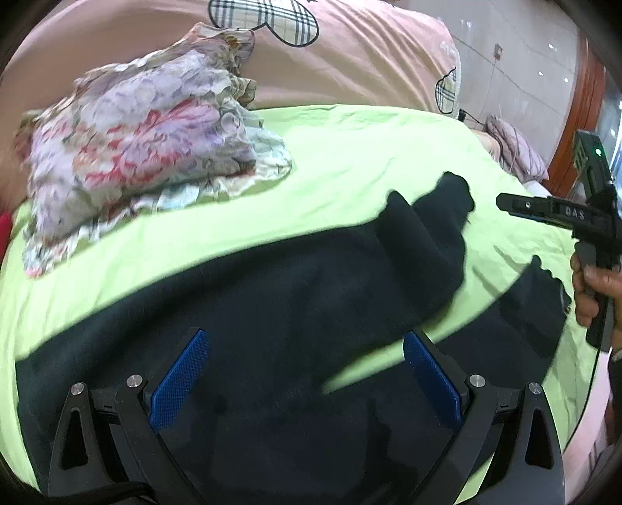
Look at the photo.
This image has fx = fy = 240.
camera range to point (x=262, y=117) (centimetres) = 35
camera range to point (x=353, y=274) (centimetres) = 22
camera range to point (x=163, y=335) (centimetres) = 17
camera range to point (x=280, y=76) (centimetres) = 33
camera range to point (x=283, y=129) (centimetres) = 36
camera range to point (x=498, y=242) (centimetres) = 26
